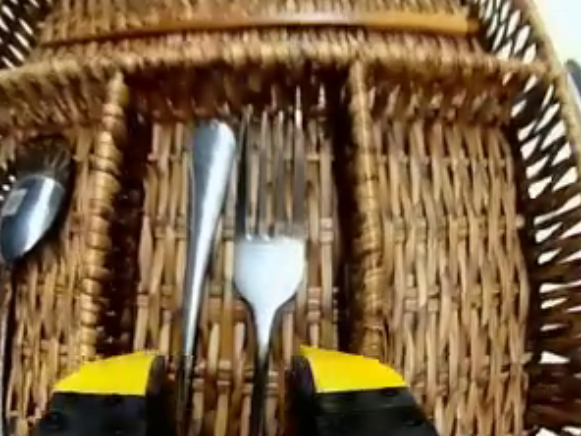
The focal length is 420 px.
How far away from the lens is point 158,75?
0.135 meters

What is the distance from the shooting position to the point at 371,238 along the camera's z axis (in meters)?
0.118

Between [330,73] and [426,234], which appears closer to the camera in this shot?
[330,73]

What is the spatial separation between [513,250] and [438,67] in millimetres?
82

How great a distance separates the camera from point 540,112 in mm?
142

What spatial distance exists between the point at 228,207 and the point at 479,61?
0.360 feet

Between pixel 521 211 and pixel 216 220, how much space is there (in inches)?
5.10

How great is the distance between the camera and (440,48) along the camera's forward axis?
0.182 metres

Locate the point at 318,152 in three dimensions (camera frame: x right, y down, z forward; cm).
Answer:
(1.2, -2.6, 16.5)

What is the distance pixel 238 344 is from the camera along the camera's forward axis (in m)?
0.149

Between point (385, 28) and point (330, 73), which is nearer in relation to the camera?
point (330, 73)

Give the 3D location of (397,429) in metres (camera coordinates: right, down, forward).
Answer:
(0.025, 0.046, 0.080)

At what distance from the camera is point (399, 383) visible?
96 millimetres

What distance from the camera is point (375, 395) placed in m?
0.093

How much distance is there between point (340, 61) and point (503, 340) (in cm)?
12.6

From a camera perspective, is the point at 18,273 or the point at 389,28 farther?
the point at 389,28

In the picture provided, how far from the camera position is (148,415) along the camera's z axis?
8.3cm
